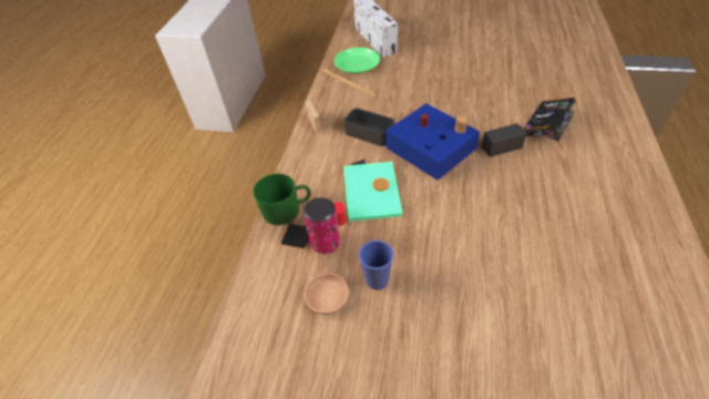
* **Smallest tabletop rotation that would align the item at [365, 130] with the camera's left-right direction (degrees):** 30
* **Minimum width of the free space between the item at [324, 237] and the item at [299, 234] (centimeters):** 0.9
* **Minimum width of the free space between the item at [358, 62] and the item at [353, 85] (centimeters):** 2.2
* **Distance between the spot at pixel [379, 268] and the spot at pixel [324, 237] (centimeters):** 15.4
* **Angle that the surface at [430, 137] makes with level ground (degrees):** 0
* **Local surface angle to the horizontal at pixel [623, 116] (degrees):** 0
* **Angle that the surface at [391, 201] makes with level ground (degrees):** 0
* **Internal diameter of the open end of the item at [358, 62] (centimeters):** 14.8
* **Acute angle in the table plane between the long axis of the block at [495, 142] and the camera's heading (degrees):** 76
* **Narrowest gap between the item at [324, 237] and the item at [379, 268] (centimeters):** 8.5
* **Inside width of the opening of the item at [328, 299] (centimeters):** 8.4
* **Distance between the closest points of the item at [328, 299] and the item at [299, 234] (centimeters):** 9.0
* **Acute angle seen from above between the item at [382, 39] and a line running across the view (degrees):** 67
